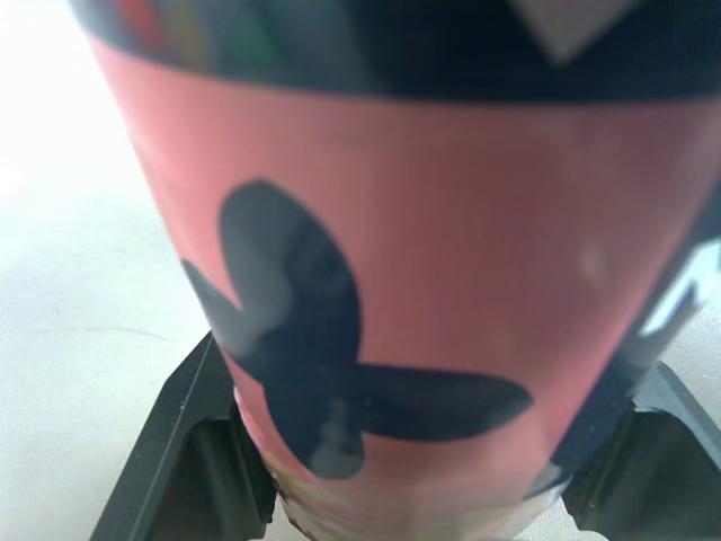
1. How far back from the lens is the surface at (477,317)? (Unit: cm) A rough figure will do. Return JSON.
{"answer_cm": 5}
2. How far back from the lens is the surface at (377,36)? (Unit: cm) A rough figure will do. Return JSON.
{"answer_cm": 3}
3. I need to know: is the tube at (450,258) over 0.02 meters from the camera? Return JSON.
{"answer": true}
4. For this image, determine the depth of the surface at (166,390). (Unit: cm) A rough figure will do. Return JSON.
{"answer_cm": 6}
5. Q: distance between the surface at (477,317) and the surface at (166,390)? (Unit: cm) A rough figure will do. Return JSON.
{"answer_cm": 5}
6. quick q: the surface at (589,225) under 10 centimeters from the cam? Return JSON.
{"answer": true}
